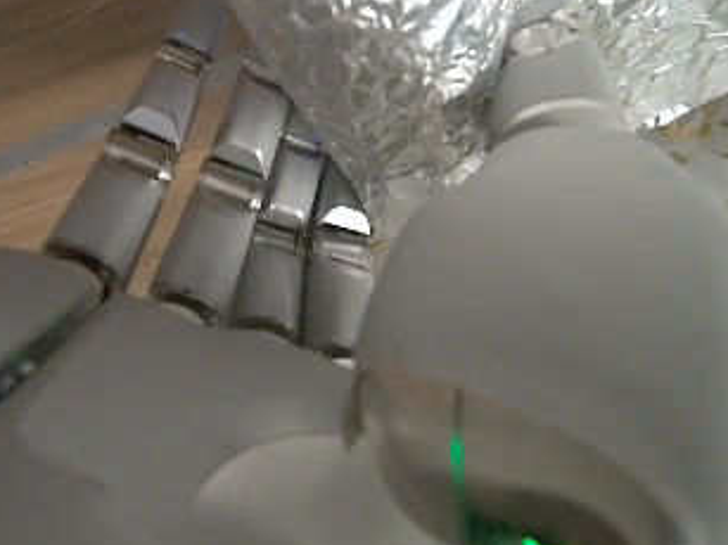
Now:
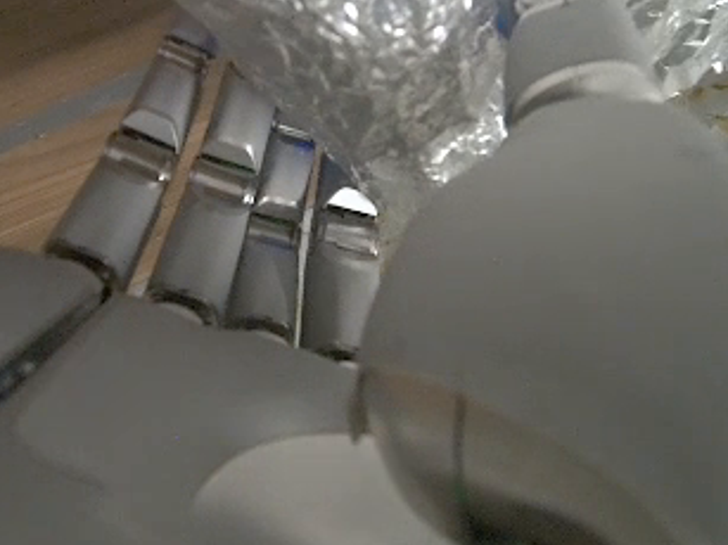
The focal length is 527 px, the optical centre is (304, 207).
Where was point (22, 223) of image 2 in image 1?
[15, 242]
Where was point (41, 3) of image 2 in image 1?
[32, 35]
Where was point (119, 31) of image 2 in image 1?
[113, 63]
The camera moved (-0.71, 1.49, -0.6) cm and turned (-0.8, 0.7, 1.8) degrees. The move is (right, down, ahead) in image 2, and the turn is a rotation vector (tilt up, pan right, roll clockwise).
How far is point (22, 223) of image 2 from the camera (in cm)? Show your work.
Match in image 1: (15, 242)
Lens distortion: small
Corrected for the turn = (15, 242) rotated by (0.8, -0.7, -1.8) degrees = (8, 244)
Shift in y = 244 - 223 = 21 px
Pixels from centre = 244 - 207 = 37 px
Depth = (focal length · move down - pixels from centre · move ahead) / shift = (527 · 1.49 - 37 · (-0.6)) / 21 = (785.23 - (-22.2)) / 21 = 807.43 / 21 = 38.4 cm
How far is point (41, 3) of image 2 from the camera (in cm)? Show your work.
Match in image 1: (32, 35)
Lens distortion: small, but non-square pixels can throw off triangulation
Depth by eye ≈ 23.9 cm
